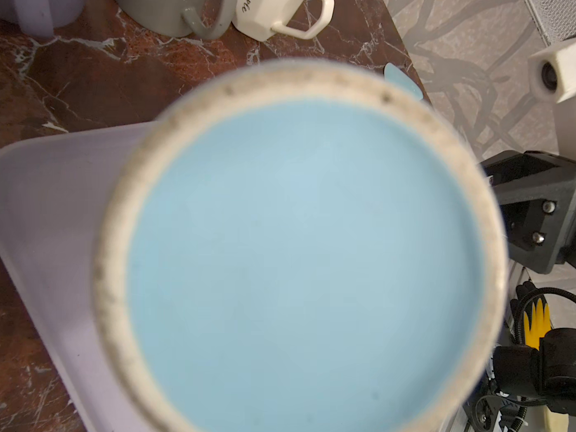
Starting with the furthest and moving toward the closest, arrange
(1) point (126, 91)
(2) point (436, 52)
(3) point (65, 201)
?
1. (2) point (436, 52)
2. (1) point (126, 91)
3. (3) point (65, 201)

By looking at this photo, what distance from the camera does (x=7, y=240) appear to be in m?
0.180

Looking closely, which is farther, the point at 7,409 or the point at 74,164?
the point at 74,164

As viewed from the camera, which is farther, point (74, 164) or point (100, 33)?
point (100, 33)

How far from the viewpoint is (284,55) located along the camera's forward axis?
1.194 ft

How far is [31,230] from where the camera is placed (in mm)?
189

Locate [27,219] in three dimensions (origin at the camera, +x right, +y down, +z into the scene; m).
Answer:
(-0.160, 0.002, 0.190)

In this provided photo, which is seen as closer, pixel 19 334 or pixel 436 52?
pixel 19 334

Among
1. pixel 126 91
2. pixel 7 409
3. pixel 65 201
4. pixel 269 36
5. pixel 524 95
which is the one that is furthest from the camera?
pixel 524 95

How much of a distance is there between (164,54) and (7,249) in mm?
192

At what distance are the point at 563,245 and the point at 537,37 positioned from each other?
20.15 inches

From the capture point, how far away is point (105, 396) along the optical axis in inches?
7.18

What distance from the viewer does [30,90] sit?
21.4 cm

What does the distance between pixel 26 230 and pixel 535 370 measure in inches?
21.77

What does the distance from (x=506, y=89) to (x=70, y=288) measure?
0.719 metres

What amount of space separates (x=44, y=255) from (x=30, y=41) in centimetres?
14.8

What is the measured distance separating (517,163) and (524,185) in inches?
2.17

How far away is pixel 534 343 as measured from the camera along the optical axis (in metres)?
0.454

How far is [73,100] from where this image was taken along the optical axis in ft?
0.739

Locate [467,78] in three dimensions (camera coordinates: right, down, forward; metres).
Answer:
(0.383, -0.273, 0.561)

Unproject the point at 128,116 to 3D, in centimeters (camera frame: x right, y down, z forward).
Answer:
(-12.8, -7.5, 24.2)

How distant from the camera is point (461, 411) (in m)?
0.346

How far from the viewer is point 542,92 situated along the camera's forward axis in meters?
0.179
